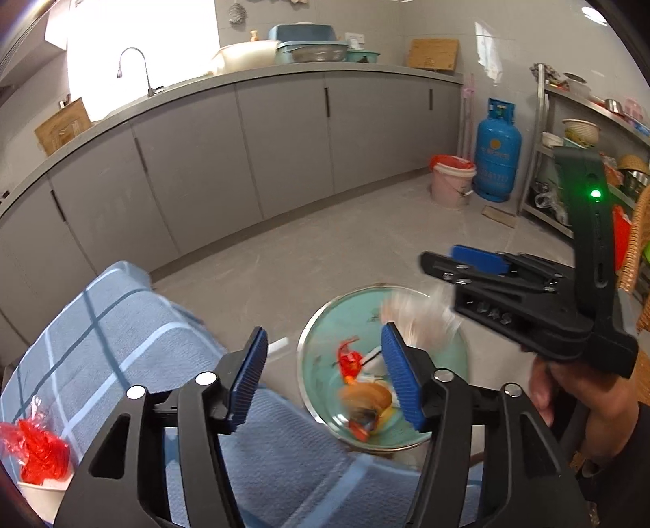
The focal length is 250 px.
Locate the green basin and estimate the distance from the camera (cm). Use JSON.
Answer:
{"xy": [317, 325], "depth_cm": 30.6}

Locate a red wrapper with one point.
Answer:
(37, 451)

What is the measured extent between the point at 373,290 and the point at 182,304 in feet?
2.825

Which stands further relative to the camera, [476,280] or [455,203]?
[455,203]

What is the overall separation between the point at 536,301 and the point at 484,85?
6.377 ft

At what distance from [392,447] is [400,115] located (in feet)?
4.957

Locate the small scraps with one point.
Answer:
(358,366)

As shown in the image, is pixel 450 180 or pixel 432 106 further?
pixel 432 106

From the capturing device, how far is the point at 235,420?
0.206 feet

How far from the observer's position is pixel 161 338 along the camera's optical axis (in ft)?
0.645

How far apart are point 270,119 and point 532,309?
1071 millimetres

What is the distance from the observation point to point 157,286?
994mm

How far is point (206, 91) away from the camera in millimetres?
692

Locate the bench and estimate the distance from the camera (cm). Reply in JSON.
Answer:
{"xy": [122, 325], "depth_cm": 20.9}

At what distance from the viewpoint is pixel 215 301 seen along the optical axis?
907mm

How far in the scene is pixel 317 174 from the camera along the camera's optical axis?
1.170 m

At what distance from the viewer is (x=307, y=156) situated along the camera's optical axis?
108.7cm

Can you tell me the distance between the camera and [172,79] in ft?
3.008

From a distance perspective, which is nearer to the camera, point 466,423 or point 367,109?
point 466,423

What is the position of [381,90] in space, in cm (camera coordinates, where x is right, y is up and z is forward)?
(31.2, 92.6, 105.8)

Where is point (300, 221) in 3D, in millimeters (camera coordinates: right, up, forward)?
(-111, 228, 1258)
